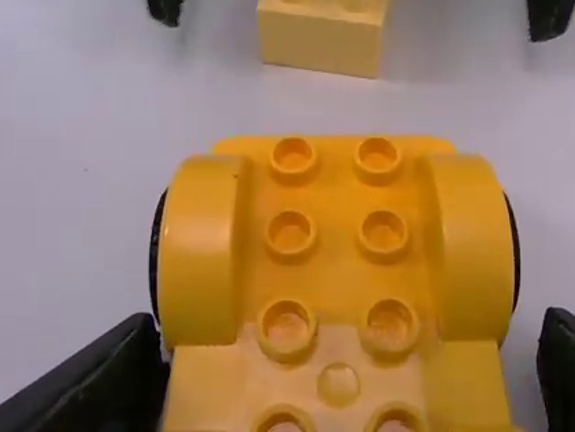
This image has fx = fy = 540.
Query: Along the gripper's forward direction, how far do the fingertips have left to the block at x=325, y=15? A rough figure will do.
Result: approx. 6 centimetres
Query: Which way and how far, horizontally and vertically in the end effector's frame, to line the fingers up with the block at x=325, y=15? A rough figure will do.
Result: left by 1 centimetre, up by 4 centimetres
